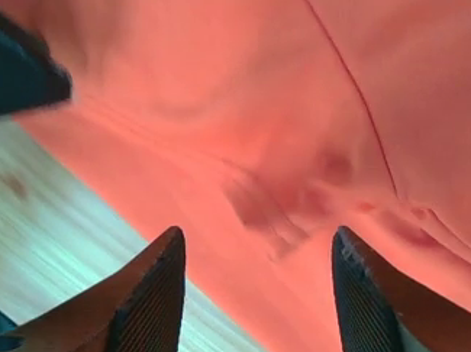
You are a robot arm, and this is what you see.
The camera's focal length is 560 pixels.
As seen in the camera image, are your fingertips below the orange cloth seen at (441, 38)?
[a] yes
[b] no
a
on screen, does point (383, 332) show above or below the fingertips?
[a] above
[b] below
b
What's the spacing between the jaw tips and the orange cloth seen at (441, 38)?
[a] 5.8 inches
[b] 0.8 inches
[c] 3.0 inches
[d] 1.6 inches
c
